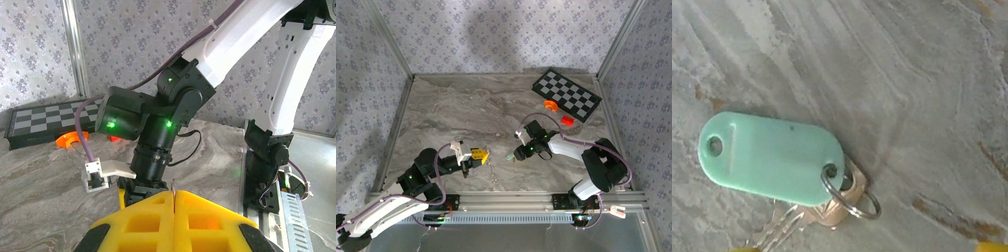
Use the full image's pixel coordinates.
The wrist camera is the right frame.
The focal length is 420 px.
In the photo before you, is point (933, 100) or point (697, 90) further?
point (697, 90)

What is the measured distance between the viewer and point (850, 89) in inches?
4.42

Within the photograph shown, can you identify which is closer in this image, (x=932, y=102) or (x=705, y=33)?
(x=932, y=102)

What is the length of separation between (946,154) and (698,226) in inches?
3.18

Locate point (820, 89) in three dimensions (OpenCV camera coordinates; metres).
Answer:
(-0.005, -0.010, 0.116)

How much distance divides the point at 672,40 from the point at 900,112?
0.252 feet

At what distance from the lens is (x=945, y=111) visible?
103 millimetres

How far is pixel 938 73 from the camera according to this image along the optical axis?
10.3 centimetres

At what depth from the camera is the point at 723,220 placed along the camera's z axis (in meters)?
0.130

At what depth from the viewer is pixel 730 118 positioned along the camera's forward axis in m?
0.125

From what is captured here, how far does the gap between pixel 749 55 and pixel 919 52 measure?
50 mm

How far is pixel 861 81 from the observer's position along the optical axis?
0.364 ft

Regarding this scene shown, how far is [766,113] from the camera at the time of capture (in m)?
0.122

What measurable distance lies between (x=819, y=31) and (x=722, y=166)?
0.161ft

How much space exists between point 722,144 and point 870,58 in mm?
52

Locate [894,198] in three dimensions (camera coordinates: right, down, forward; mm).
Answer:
(15, 19, 110)

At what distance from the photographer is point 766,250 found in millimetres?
125

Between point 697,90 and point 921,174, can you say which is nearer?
point 921,174

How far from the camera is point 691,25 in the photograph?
130 millimetres

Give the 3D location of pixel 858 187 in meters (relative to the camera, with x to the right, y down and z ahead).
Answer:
(0.005, 0.016, 0.112)
